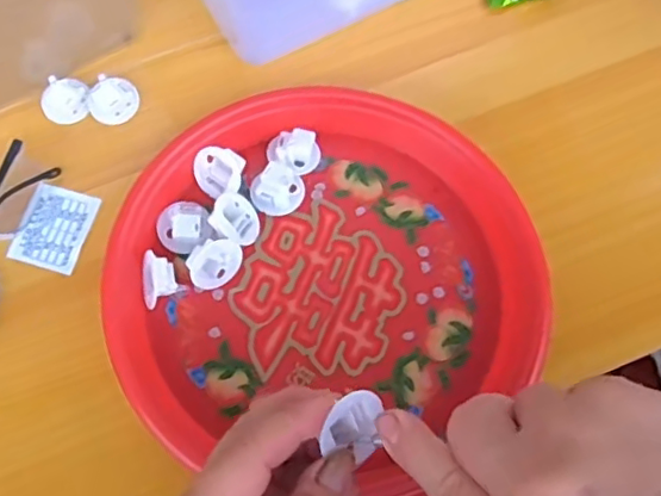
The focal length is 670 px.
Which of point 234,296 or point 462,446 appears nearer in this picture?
point 462,446

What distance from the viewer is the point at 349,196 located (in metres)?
0.417

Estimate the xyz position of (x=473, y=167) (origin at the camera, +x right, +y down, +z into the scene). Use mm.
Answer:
(82, -47, 403)

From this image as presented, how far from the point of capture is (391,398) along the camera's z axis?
1.241 ft

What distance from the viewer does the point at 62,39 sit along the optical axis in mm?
437

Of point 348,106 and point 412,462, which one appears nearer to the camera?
point 412,462

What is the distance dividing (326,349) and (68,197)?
186 mm

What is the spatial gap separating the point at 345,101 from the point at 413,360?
0.525 ft

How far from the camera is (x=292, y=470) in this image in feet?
0.938

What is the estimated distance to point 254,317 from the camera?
386 mm

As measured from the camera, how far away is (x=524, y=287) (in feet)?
1.269

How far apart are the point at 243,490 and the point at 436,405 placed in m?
0.161

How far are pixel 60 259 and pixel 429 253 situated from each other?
22.1 centimetres

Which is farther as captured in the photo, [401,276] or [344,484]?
[401,276]

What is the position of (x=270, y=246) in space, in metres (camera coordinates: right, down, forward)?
(-0.036, -0.001, 0.401)

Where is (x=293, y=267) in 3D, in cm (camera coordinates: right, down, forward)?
(-2.3, 1.2, 39.7)

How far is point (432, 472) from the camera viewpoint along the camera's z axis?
9.74 inches

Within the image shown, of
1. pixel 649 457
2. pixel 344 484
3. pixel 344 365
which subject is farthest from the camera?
pixel 344 365

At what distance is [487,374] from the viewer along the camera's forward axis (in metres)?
0.375

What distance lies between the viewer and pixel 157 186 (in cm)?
39.7

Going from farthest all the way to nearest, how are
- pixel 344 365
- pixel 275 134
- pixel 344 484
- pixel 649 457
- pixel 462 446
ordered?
1. pixel 275 134
2. pixel 344 365
3. pixel 344 484
4. pixel 462 446
5. pixel 649 457

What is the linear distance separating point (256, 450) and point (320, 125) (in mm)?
227

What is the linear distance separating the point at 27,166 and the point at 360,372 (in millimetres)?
236
